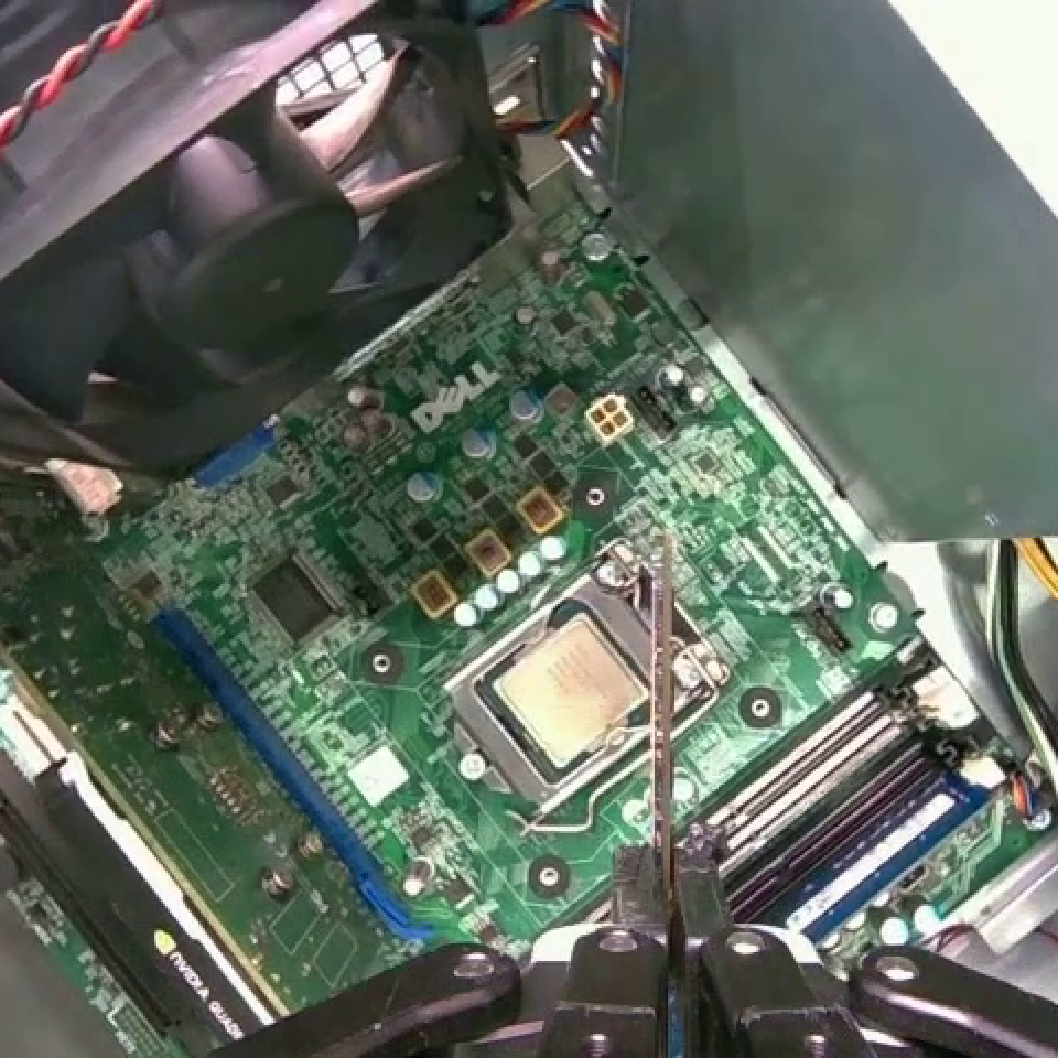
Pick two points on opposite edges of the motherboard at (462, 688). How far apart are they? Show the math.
Actual size: about 24.7 cm
Edge pixels: (18, 899), (827, 516)
Size in pixels = sqrt((827 - 18)^2 + (899 - 516)^2) = 895 px
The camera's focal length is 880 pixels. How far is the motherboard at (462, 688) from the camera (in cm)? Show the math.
Distance = focal length * actual size / size in pixels = 880 * 24.7 / 895 = 24.3 cm
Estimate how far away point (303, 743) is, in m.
0.241
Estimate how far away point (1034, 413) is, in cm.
14.1
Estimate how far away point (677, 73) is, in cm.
16.8
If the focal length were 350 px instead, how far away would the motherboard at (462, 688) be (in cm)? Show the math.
Distance = focal length * actual size / size in pixels = 350 * 24.7 / 895 = 9.7 cm
